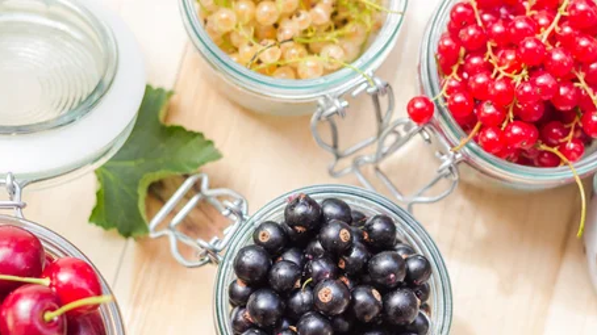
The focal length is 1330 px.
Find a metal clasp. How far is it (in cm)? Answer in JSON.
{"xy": [397, 143], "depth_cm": 54.8}
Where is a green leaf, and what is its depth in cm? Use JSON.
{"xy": [146, 166], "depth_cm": 55.7}
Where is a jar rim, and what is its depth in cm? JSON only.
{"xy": [437, 302], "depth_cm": 52.7}
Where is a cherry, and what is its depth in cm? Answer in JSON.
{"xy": [32, 322], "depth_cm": 44.5}
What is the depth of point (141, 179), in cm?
55.3
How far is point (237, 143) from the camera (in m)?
0.574
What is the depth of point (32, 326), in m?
0.445
